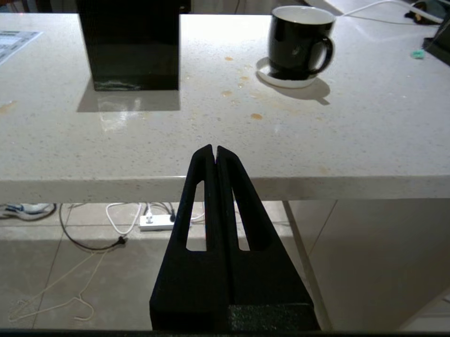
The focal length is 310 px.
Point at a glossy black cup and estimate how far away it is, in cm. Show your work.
Position in the image: (301, 22)
Edge pixels: (268, 41), (333, 45)
Span in pixels = √((333 − 268)² + (45 − 41)²) = 65 px
Physical span ≈ 9.4 cm
Depth = focal length × physical span / span in pixels = 310 × 9.4 / 65 = 44.8 cm
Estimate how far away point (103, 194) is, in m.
0.34
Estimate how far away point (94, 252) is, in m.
1.24
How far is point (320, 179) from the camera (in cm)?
34.5
